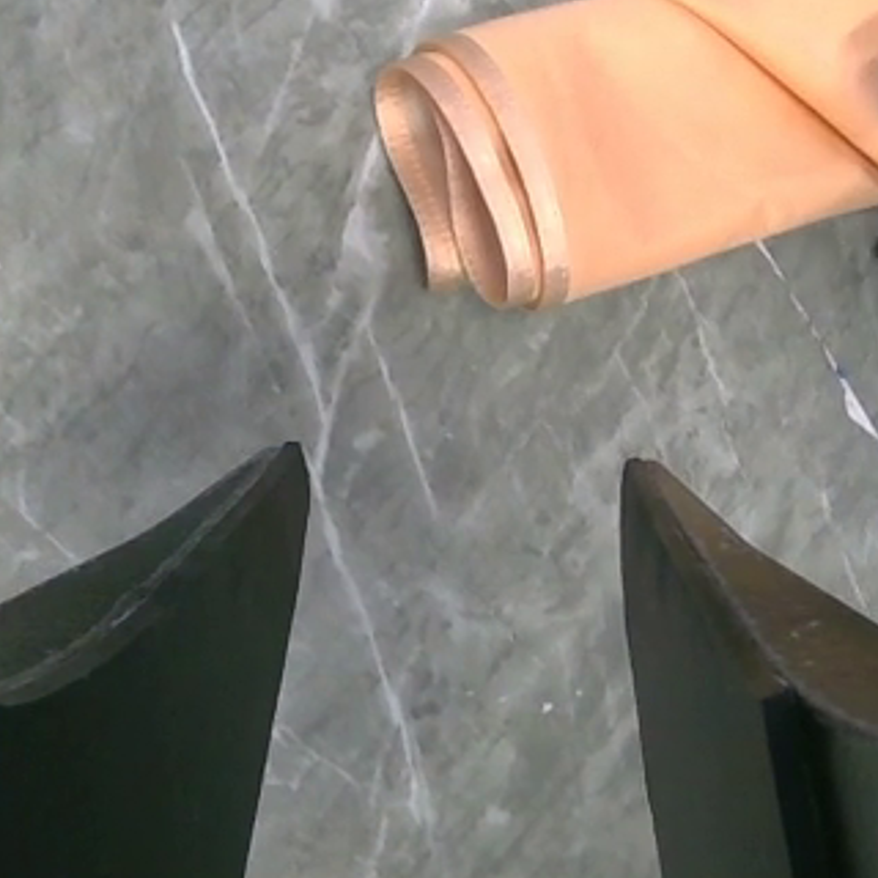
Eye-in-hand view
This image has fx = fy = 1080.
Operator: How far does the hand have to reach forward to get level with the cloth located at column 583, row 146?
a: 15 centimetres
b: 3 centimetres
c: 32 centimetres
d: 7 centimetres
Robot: a
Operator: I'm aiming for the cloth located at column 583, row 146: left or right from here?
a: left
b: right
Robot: b
